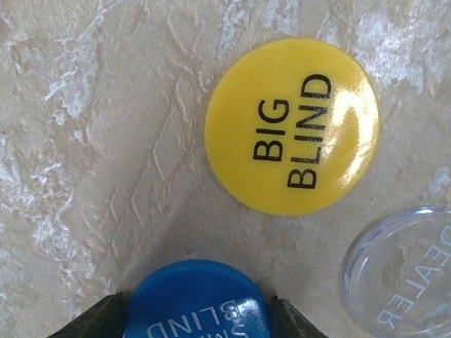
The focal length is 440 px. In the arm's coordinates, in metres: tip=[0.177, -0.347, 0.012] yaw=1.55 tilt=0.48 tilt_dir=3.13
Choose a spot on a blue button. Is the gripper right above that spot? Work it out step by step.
Blue button: at (196, 322)
Going straight down, the gripper lands at: (196, 306)
Gap right in the image ≈ 0.000 m
Gap up in the image ≈ -0.002 m
Image right, in the arm's axes = (cos(yaw), sin(yaw)) = (cos(1.55), sin(1.55)) = (0.021, 1.000)
Image up, in the arm's axes = (-sin(yaw), cos(yaw)) = (-1.000, 0.021)
Move = gap right × image right + gap up × image up = 0.000 × (0.021, 1.000) + (-0.002) × (-1.000, 0.021) = (0.002, 0.000) m
New position = tip + move = (0.177, -0.347) + (0.002, 0.000) = (0.179, -0.347) m
Length of the move = √(0.002² + 0.000²) = 0.002 m
Lined up (within 0.02 m)? 0.002 < 0.02, so yes
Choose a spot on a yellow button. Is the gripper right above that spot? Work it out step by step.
Yellow button: at (294, 116)
Going straight down, the gripper lands at: (196, 306)
Gap right in the image ≈ 0.028 m
Gap up in the image ≈ 0.063 m
Image right, in the arm's axes = (cos(yaw), sin(yaw)) = (cos(1.55), sin(1.55)) = (0.021, 1.000)
Image up, in the arm's axes = (-sin(yaw), cos(yaw)) = (-1.000, 0.021)
Move = gap right × image right + gap up × image up = 0.028 × (0.021, 1.000) + 0.063 × (-1.000, 0.021) = (-0.062, 0.029) m
New position = tip + move = (0.177, -0.347) + (-0.062, 0.029) = (0.115, -0.318) m
Length of the move = √((-0.062)² + 0.029²) = 0.068 m
Lined up (within 0.02 m)? 0.068 ≥ 0.02, so no
